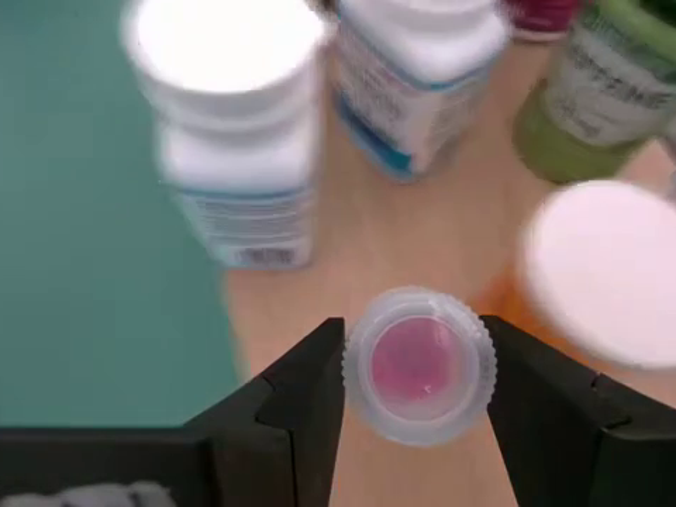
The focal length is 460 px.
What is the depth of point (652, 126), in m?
0.150
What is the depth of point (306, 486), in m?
0.067
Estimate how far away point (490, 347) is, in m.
0.092
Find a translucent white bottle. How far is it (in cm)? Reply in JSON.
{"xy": [421, 47], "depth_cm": 12.6}
